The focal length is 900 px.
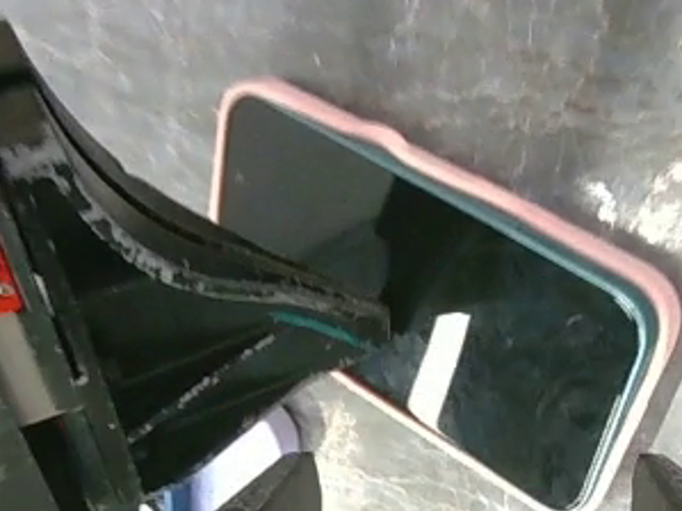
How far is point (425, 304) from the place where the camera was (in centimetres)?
24.6

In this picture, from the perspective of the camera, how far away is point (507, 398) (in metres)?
0.234

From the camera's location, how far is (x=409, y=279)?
0.248 m

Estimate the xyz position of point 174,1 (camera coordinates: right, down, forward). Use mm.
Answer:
(-51, -80, 306)

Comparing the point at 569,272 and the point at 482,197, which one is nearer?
the point at 569,272

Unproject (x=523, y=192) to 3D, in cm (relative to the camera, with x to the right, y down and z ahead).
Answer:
(4.8, -1.6, 23.3)

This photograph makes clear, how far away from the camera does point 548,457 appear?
0.229 metres

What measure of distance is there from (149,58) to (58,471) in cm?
16.7

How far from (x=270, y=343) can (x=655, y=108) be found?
0.358ft

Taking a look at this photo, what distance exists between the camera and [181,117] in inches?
12.45

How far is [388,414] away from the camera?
282 millimetres

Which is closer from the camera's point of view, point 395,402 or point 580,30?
point 580,30

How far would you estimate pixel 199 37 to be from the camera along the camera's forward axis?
302 mm

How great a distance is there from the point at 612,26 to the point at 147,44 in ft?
0.556

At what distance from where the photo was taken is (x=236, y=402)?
9.22 inches

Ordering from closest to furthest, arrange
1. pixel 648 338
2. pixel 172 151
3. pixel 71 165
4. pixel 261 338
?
pixel 71 165, pixel 648 338, pixel 261 338, pixel 172 151

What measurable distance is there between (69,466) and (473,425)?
0.343 ft

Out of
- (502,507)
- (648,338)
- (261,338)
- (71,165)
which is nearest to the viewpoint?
(71,165)

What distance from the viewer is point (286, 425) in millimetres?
308

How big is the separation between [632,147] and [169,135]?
17.0 centimetres

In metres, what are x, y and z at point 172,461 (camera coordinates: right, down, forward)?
(-0.041, 0.051, 0.223)

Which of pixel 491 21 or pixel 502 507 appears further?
pixel 502 507

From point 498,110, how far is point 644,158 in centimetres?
4.2
